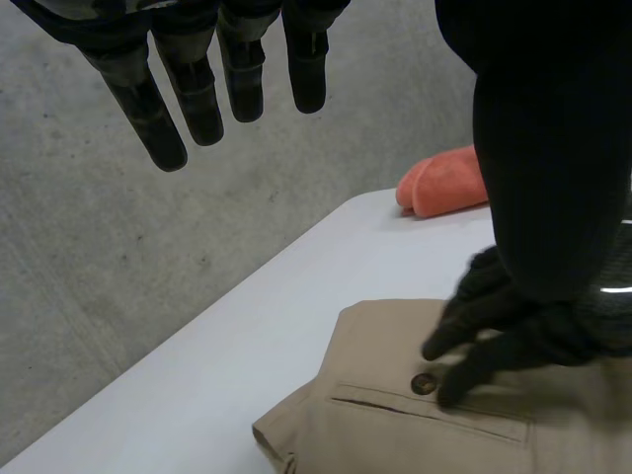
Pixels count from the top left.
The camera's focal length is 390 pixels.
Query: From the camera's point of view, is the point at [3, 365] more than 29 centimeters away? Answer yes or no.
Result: Yes
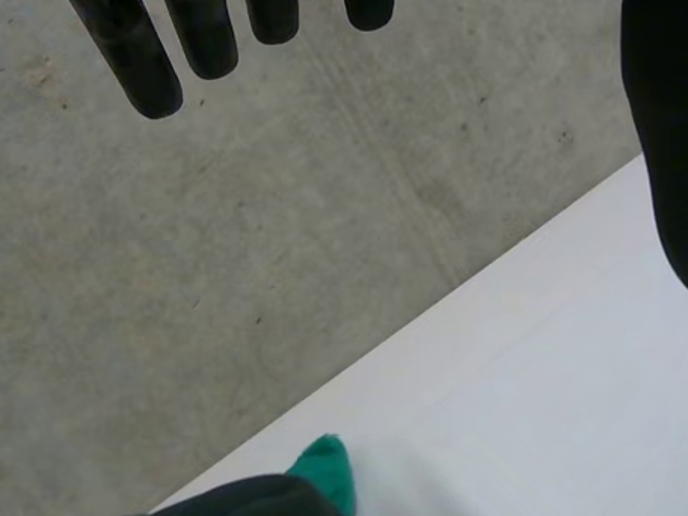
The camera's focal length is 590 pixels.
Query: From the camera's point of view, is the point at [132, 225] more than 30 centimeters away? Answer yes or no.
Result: Yes
